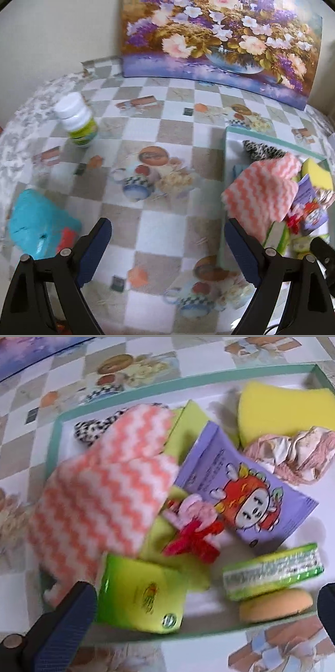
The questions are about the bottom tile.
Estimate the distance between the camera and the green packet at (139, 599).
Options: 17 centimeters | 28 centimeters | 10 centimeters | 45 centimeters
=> 17 centimeters
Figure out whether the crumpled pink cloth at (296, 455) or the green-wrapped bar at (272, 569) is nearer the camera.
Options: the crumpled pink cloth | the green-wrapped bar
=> the green-wrapped bar
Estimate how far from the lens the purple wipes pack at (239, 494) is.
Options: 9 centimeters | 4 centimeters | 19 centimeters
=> 19 centimeters
